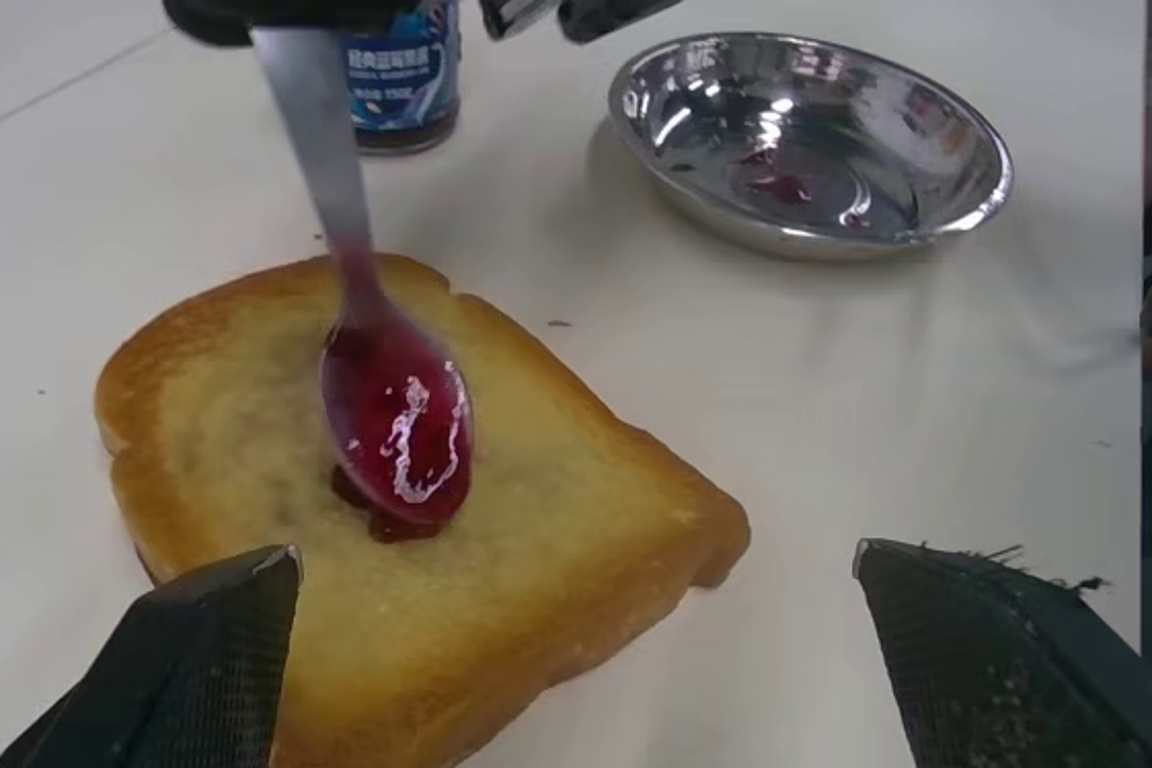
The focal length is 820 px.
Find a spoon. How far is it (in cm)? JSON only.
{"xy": [366, 331], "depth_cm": 15.4}
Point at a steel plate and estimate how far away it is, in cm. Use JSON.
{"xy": [814, 144], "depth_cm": 31.1}
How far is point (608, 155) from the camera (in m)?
0.307
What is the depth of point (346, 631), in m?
0.154
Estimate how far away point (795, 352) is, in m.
0.246
